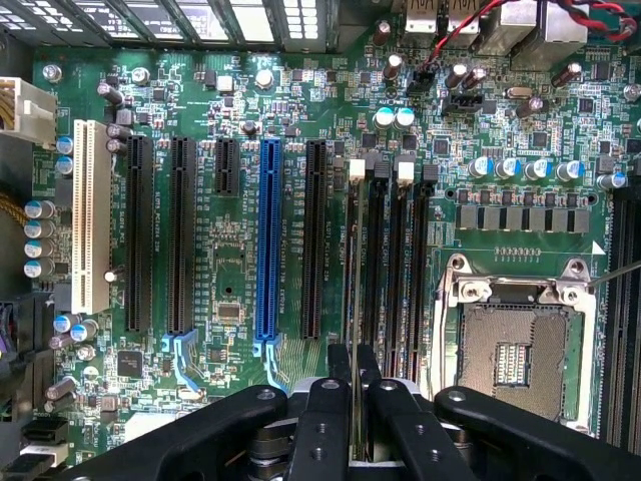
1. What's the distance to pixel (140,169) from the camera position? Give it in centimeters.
about 17.8cm
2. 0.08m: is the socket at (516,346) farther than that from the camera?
yes
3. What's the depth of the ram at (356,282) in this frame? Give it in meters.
about 0.178m
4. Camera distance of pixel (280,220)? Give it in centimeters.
about 18.6cm
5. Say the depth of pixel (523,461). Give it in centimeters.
about 8.6cm
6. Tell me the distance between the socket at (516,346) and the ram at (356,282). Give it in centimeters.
about 8.3cm
